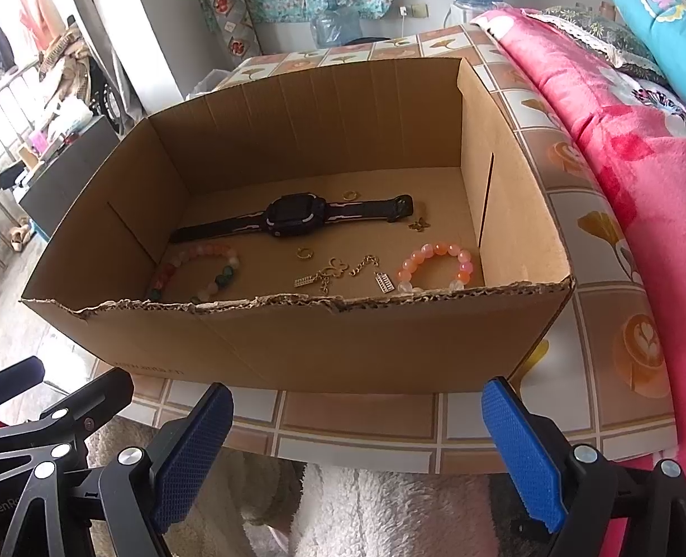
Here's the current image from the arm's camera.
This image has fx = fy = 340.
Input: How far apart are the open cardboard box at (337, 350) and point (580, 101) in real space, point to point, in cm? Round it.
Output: 42 centimetres
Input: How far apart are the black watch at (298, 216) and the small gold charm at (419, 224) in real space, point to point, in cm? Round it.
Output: 10 centimetres
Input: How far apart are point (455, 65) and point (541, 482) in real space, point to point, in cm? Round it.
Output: 28 centimetres
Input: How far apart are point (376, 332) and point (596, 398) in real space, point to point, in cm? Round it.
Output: 15 centimetres
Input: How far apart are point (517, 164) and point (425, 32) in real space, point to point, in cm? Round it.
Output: 67 centimetres
